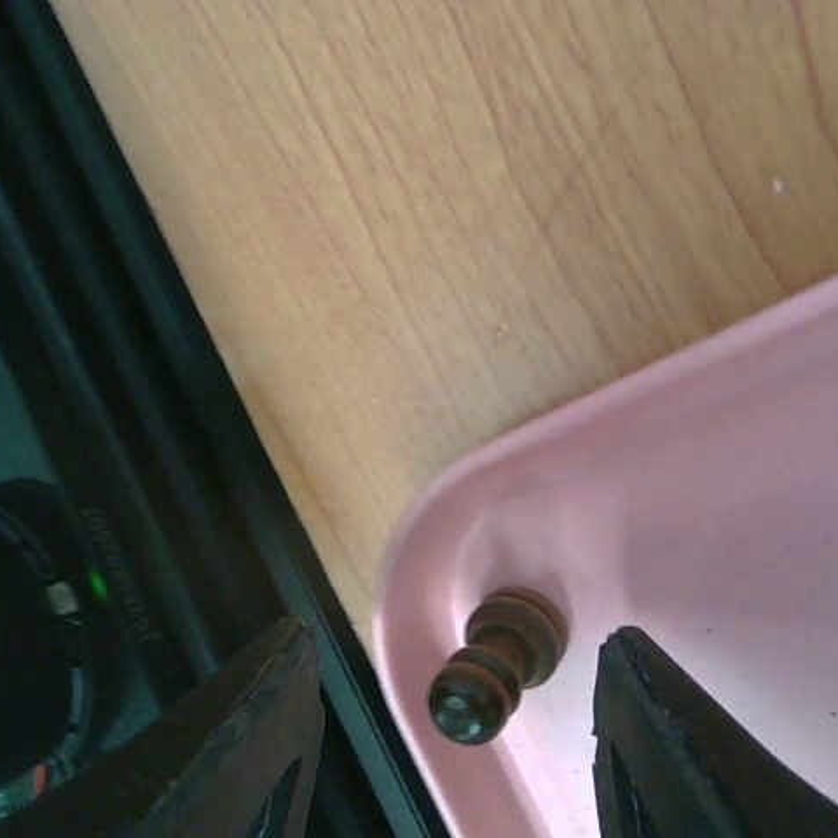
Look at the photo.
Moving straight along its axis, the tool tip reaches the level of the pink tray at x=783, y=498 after 0.4 inches.
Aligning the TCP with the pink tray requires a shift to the right.
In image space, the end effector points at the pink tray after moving up.
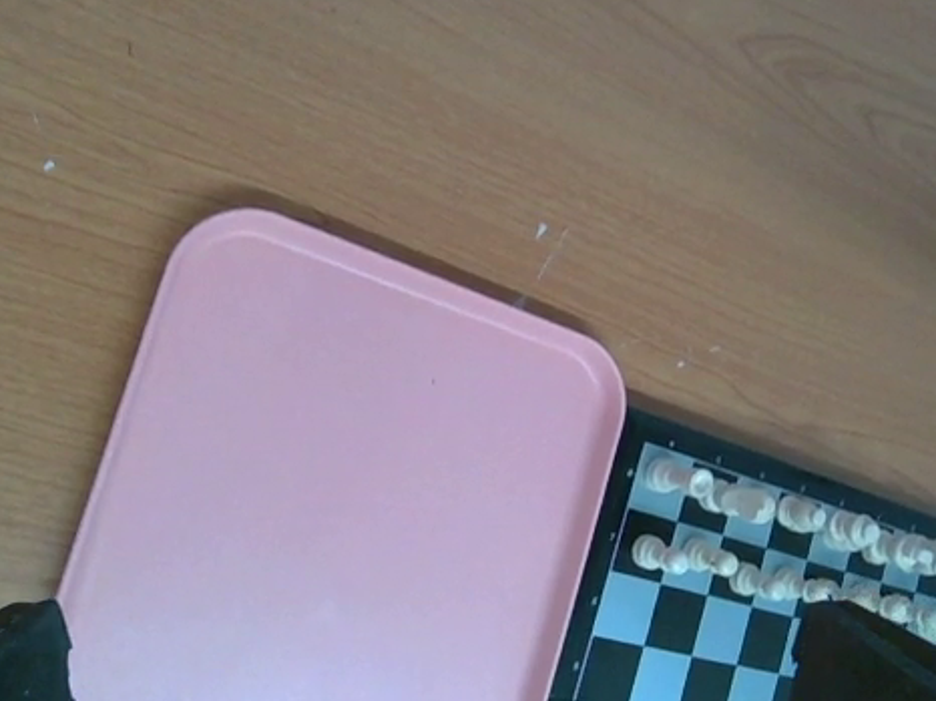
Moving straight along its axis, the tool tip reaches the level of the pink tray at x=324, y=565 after 7.6 inches.
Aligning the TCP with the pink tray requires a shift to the left.
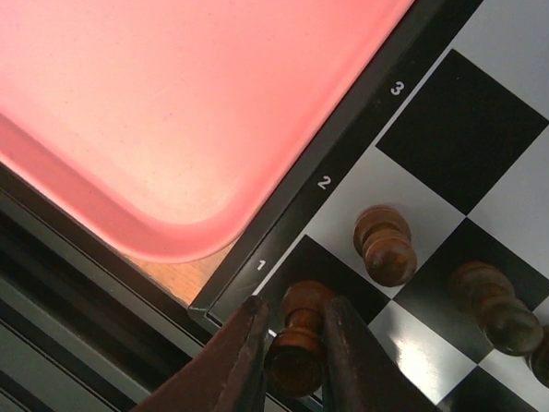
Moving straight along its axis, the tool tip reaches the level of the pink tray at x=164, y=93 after 1.9 inches.
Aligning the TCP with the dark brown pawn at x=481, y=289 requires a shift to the right.
